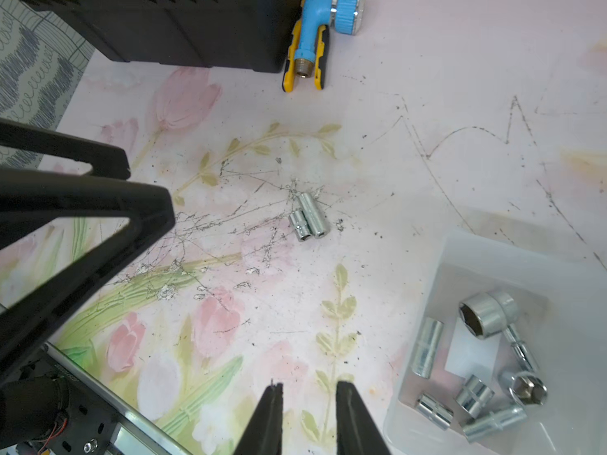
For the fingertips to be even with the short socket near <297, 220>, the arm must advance 215 millimetres.
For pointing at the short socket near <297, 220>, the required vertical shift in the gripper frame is down.
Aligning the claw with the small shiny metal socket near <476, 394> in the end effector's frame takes 134 millimetres to the right and 113 millimetres down.
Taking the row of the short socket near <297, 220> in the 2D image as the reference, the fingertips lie below it.
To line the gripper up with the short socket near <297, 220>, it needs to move 11 millimetres to the left.
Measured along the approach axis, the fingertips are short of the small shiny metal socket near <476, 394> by 85 millimetres.
